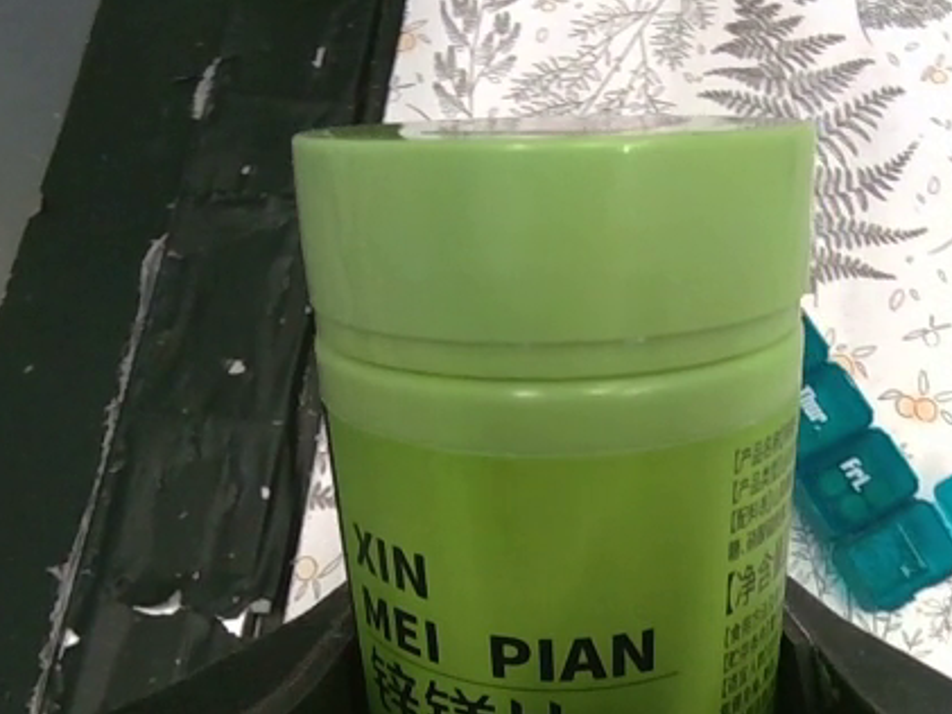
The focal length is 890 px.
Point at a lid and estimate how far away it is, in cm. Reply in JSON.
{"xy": [505, 249], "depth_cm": 6.5}
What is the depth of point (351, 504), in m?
0.084
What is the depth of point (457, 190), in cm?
6.4
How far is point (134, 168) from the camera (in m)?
0.363
